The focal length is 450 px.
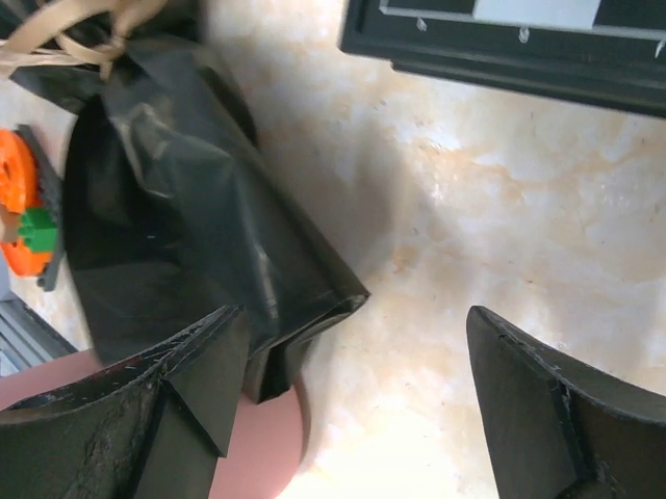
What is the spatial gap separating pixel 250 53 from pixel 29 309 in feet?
1.651

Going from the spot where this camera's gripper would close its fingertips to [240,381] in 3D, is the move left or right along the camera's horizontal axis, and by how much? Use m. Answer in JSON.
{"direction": "left", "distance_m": 0.035}

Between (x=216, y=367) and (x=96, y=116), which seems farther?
(x=96, y=116)

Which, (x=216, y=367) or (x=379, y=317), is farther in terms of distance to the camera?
(x=379, y=317)

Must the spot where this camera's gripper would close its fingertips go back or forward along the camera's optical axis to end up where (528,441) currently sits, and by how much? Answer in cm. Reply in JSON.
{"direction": "back", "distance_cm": 5.6}

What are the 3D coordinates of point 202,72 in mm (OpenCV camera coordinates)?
(-61, -84, 217)

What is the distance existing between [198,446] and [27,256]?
46.0 cm

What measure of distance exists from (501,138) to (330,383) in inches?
6.19

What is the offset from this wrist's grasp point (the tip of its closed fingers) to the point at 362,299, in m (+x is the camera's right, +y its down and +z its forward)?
(0.005, -0.001, 0.037)

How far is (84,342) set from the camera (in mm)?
479

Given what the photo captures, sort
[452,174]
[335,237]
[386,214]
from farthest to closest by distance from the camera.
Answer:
1. [335,237]
2. [386,214]
3. [452,174]

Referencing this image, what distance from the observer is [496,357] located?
114mm

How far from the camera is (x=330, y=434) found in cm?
25.7

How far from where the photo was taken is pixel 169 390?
0.091 metres

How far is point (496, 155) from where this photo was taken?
0.569ft

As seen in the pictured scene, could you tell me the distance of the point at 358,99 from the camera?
0.703 ft

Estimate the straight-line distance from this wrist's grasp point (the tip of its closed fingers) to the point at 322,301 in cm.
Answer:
2.9

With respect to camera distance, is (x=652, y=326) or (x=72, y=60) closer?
(x=652, y=326)

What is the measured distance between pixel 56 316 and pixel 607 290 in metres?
0.552

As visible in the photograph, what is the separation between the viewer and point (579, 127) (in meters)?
0.152

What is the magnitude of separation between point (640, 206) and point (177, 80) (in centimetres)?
20.0

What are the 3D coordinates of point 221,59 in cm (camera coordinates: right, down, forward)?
(-6.4, -11.0, 26.6)

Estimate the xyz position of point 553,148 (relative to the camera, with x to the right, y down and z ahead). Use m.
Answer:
(0.081, -0.037, 0.159)

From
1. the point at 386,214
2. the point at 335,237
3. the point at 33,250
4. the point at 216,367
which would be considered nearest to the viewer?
the point at 216,367

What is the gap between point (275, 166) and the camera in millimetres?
258

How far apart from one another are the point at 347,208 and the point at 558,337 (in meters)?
0.114

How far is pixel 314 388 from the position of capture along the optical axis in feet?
0.854
